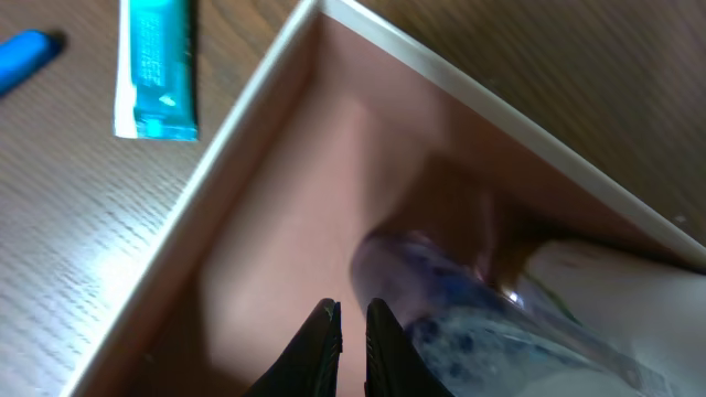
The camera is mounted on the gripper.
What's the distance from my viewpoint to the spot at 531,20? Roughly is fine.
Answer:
Close to 19 centimeters.
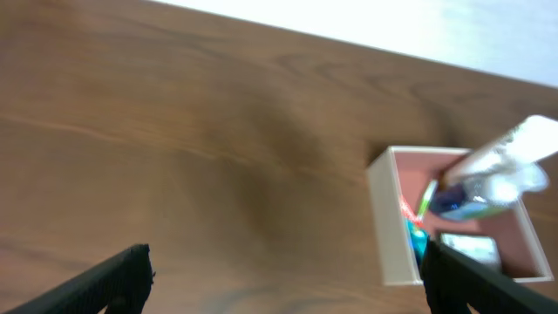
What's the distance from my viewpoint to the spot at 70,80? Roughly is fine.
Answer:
Close to 52 centimeters.
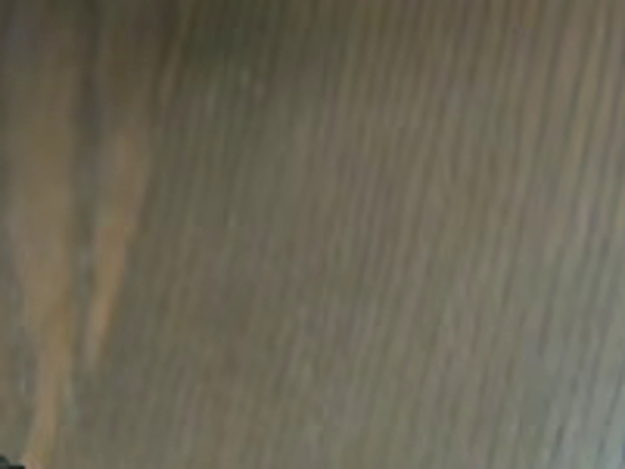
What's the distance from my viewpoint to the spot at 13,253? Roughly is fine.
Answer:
Close to 29 centimeters.
